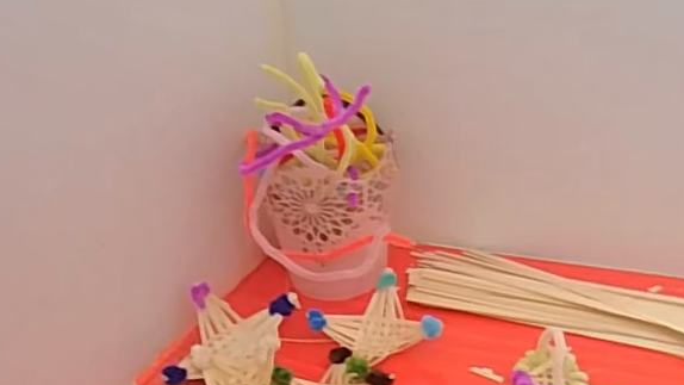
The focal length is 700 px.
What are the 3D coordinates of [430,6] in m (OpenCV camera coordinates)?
(0.087, -0.180, 0.690)

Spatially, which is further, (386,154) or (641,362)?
(386,154)

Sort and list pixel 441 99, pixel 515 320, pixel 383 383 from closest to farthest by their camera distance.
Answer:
pixel 383 383 < pixel 515 320 < pixel 441 99

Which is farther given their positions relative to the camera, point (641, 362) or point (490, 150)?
point (490, 150)

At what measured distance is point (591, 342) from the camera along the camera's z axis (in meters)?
0.54

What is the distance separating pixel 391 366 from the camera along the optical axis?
0.55m

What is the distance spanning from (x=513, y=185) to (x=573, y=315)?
0.630 ft

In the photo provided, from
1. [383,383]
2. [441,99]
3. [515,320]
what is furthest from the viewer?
[441,99]

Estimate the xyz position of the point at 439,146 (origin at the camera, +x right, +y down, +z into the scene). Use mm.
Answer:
(101, -48, 727)

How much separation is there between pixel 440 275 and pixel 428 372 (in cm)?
10.9

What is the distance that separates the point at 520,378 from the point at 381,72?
0.33m

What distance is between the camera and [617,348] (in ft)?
1.75

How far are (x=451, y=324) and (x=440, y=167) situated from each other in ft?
0.67

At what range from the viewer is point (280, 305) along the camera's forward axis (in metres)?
0.59

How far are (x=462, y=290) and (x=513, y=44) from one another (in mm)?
255

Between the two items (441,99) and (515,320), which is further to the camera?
(441,99)

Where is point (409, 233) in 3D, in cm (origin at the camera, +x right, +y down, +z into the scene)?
(7.1, 4.3, 73.3)

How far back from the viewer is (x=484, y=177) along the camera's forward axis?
2.390 feet

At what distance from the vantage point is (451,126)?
28.49 inches

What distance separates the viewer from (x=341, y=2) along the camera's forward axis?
671 millimetres

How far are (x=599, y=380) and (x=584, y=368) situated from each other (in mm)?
15

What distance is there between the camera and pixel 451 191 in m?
0.73

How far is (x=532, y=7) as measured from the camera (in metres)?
0.69
